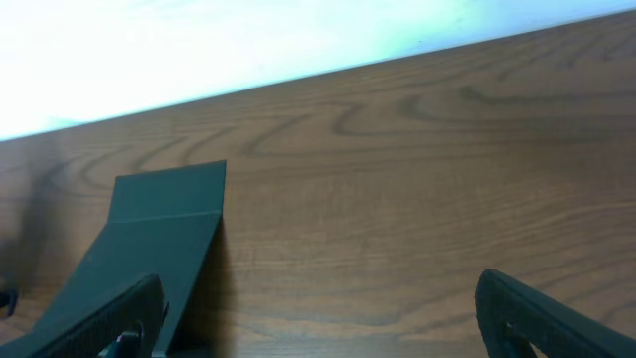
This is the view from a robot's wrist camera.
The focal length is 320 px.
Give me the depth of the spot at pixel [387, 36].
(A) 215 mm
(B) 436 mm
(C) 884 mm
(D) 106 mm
(B) 436 mm
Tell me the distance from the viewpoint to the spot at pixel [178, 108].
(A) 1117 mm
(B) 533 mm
(B) 533 mm
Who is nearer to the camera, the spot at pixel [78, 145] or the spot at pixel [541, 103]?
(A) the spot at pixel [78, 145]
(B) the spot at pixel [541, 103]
(B) the spot at pixel [541, 103]
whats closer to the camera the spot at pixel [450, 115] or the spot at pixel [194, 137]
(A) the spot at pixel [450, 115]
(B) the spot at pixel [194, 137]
(A) the spot at pixel [450, 115]
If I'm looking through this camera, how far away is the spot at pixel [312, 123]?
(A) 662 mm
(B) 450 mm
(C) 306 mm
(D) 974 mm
(B) 450 mm
